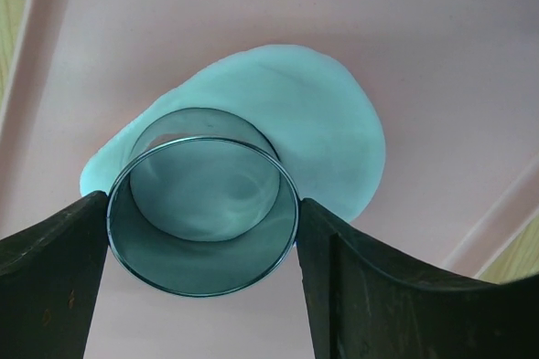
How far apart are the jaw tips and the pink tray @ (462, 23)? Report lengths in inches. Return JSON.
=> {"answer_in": 4.7}
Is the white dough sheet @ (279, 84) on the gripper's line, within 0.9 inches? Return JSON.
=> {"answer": false}
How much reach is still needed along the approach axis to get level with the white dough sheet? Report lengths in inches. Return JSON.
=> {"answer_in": 1.5}
